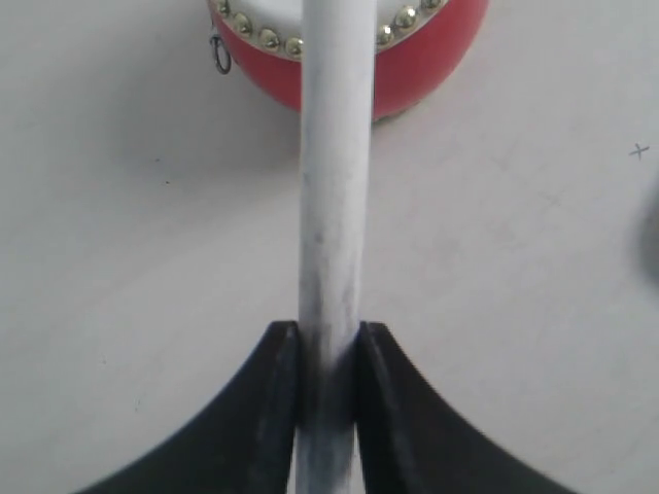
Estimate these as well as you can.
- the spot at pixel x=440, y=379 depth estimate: 28.4cm
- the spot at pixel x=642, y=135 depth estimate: 27.4cm
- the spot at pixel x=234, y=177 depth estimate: 32.1cm
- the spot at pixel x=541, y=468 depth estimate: 26.9cm
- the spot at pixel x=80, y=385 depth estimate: 32.8cm
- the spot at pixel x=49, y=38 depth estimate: 36.0cm
